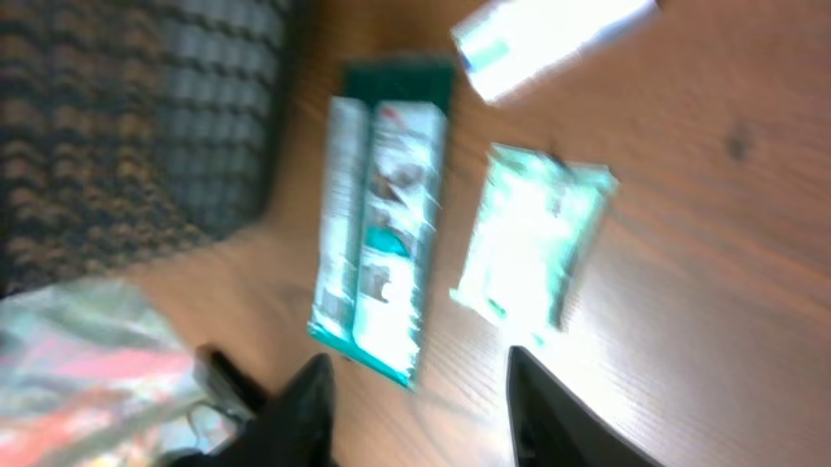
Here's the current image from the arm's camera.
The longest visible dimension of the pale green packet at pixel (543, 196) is 13.8 cm.
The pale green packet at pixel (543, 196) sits 31.2 cm from the camera.
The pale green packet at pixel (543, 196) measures 8.4 cm across.
